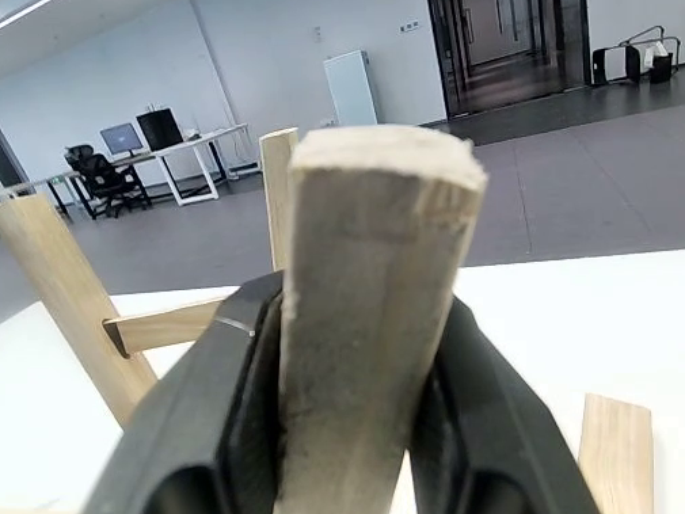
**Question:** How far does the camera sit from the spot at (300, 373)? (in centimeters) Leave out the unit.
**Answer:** 6.6

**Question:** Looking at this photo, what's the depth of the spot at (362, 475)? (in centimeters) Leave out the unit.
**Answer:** 7.4

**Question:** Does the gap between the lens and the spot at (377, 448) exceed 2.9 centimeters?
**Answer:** yep

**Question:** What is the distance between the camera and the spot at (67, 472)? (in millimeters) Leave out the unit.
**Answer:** 335

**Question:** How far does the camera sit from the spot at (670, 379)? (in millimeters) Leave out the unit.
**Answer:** 266

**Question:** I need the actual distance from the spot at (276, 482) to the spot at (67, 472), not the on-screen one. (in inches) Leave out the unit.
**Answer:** 14.2

